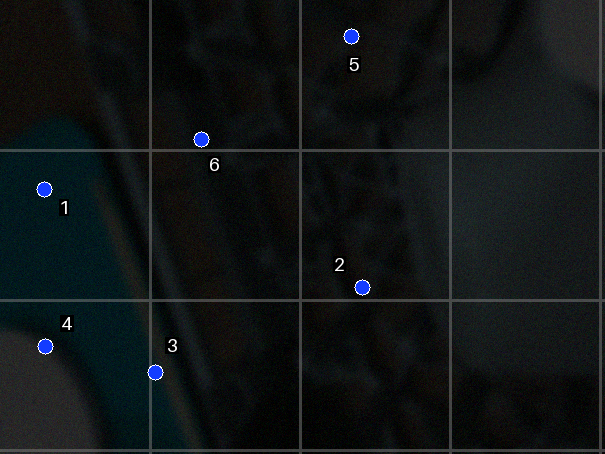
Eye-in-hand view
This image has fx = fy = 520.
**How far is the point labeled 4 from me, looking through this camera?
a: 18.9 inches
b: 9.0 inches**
a

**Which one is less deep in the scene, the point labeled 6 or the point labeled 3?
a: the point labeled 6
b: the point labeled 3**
a

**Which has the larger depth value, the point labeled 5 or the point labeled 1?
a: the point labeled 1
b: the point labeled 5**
a

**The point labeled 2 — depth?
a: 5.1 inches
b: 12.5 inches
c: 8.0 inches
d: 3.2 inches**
b

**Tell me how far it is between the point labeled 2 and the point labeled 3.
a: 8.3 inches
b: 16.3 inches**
a

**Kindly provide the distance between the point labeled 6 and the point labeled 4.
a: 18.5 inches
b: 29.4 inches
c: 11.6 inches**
c

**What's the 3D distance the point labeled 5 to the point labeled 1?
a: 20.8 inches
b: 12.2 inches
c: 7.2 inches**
b

